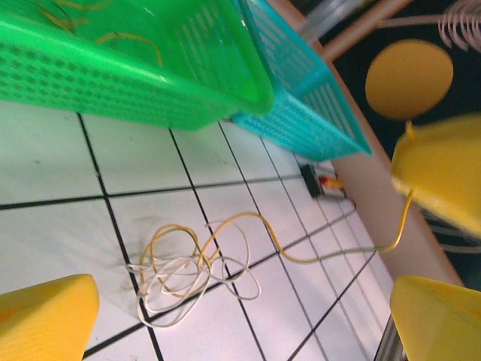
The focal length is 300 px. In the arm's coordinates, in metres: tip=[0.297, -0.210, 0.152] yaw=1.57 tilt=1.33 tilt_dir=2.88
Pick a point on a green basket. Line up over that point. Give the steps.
Green basket: pixel (211, 77)
Where the gripper would land: below the picture
Error right in the picture ≈ 0.038 m
Error up in the picture ≈ 0.316 m
Picture right, in the arm's axes = (cos(yaw), sin(yaw)) = (cos(1.57), sin(1.57)) = (0.001, 1.000)
Picture up, in the arm's axes = (-sin(yaw), cos(yaw)) = (-1.000, 0.001)
Move = error right × picture right + error up × picture up = 0.038 × (0.001, 1.000) + 0.316 × (-1.000, 0.001) = (-0.316, 0.038) m
New position = tip + move = (0.297, -0.210) + (-0.316, 0.038) = (-0.019, -0.172) m
Length of the move = √((-0.316)² + 0.038²) = 0.318 m
Lined up before the move (within 0.02 m)? 0.318 ≥ 0.02, so no
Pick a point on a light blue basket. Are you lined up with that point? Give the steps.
Light blue basket: pixel (311, 120)
Where the gripper would land: below the picture
Error right in the picture ≈ 0.190 m
Error up in the picture ≈ 0.329 m
Picture right, in the arm's axes = (cos(yaw), sin(yaw)) = (cos(1.57), sin(1.57)) = (0.001, 1.000)
Picture up, in the arm's axes = (-sin(yaw), cos(yaw)) = (-1.000, 0.001)
Move = error right × picture right + error up × picture up = 0.190 × (0.001, 1.000) + 0.329 × (-1.000, 0.001) = (-0.329, 0.190) m
New position = tip + move = (0.297, -0.210) + (-0.329, 0.190) = (-0.032, -0.020) m
Length of the move = √((-0.329)² + 0.190²) = 0.380 m
Lined up (within 0.02 m)? 0.380 ≥ 0.02, so no
